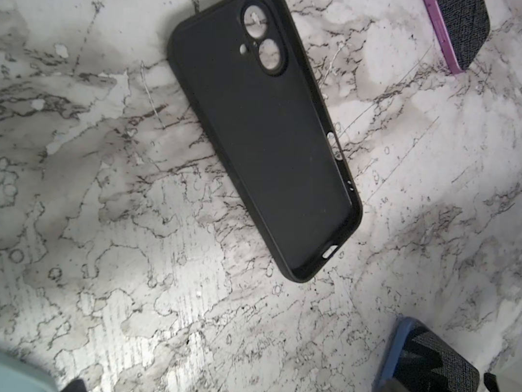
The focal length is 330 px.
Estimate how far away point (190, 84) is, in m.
0.161
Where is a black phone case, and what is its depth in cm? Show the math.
Pixel: (260, 111)
Edge pixels: (214, 6), (336, 251)
Apparent span = √((336 - 214)² + (251 - 6)²) = 274 px
Real span ≈ 15.5 cm
Distance from the camera = focal length × real span / apparent span = 330 × 15.5 / 274 = 18.7 cm
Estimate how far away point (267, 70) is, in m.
0.187
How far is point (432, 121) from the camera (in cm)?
27.3
